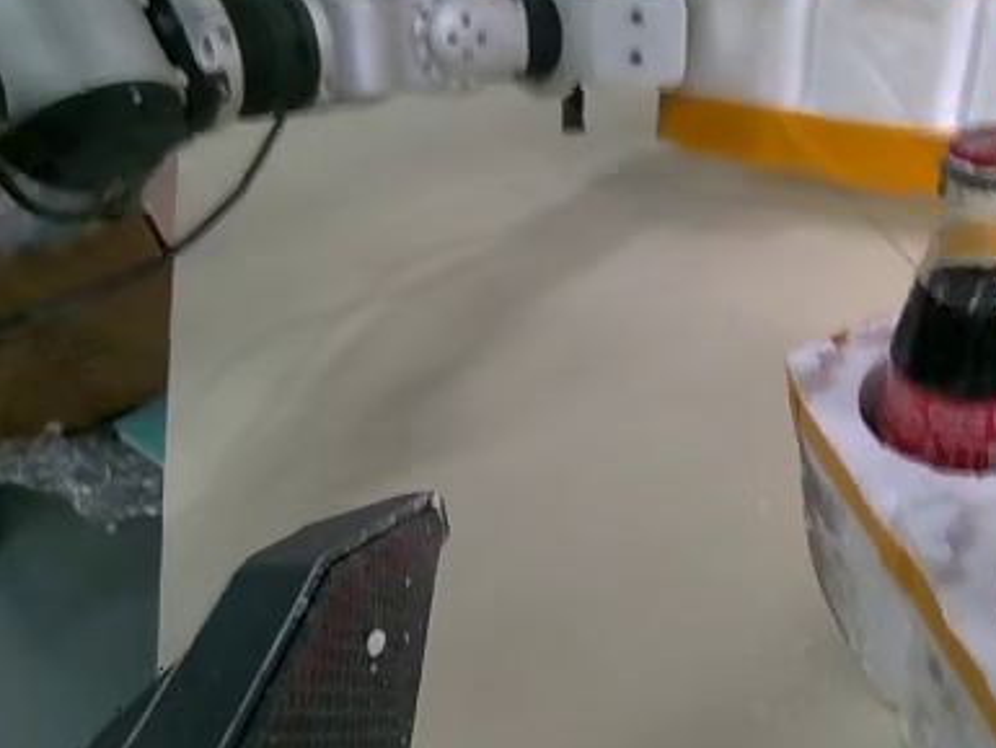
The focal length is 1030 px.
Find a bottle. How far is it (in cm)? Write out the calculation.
Pixel: (966, 379)
Opposite edges: (959, 133), (959, 469)
Apparent size = 469 − 133 = 336 px
True size ≈ 8.6 cm
Depth = focal length × true size ÷ apparent size = 1030 × 8.6 ÷ 336 = 26.4 cm
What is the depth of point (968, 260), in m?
0.258
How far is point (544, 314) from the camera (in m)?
0.520
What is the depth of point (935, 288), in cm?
26.4
